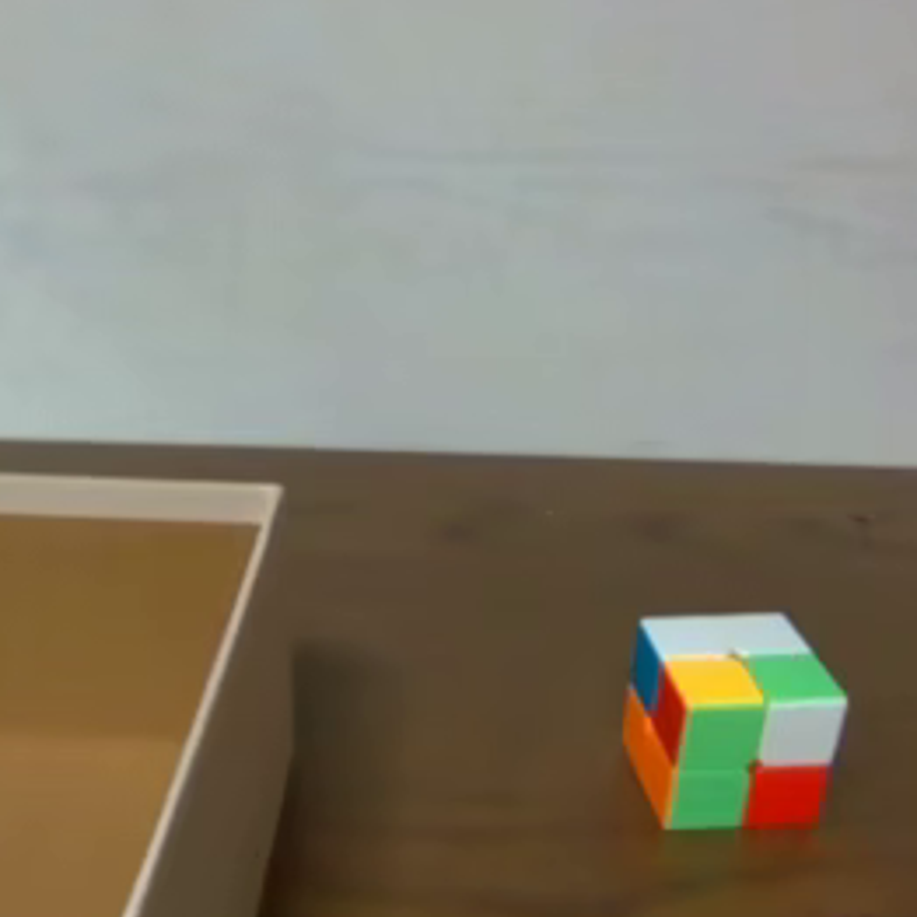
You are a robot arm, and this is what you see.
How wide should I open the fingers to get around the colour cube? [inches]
2.5 inches
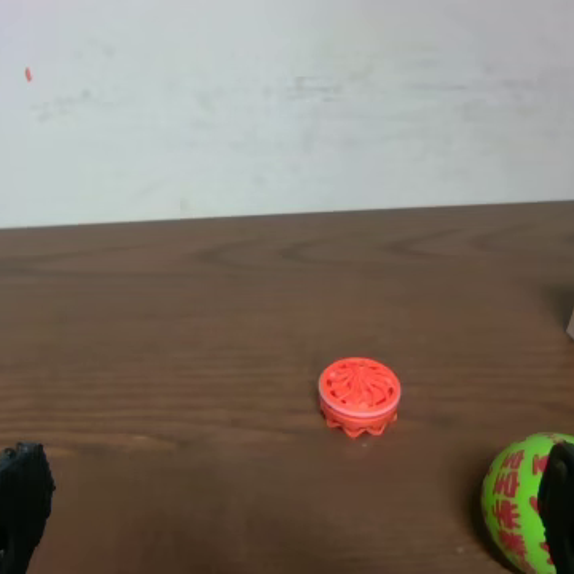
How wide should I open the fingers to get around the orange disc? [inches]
2.0 inches
